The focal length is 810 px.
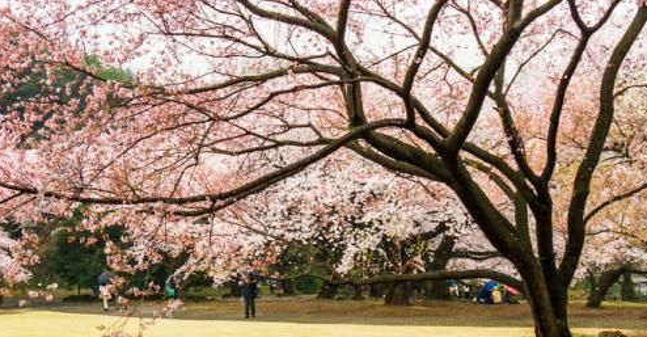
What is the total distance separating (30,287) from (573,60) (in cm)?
3986

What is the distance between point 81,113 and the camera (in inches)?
309

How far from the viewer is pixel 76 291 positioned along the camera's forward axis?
48449mm

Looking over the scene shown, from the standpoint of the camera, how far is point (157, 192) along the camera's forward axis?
830cm

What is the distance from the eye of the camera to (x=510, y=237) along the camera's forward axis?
28.0 ft

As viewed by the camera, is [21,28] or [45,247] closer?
[21,28]

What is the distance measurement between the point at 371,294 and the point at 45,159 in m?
31.8

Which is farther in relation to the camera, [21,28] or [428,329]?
[428,329]

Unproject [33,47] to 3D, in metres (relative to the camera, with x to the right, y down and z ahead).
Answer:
(-2.85, -1.18, 7.92)

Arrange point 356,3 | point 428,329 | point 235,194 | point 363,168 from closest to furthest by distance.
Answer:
1. point 235,194
2. point 356,3
3. point 363,168
4. point 428,329

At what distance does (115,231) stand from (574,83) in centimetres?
2520

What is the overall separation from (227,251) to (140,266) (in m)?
2.25

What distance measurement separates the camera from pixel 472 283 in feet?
133

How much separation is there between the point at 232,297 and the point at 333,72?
1382 inches

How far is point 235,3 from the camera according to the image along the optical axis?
845cm

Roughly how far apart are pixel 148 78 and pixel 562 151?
623 inches

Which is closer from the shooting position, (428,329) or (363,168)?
(363,168)

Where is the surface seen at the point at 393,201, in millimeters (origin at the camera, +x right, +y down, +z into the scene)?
(2167, 1013, 24990)

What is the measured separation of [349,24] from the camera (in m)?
11.1

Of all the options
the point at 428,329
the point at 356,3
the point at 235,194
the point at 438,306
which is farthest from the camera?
the point at 438,306

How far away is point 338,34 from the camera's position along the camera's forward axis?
7.22 meters

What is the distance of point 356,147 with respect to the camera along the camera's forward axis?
9.72 meters

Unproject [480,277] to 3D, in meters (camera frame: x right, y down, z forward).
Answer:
(1.77, 1.23, 9.16)
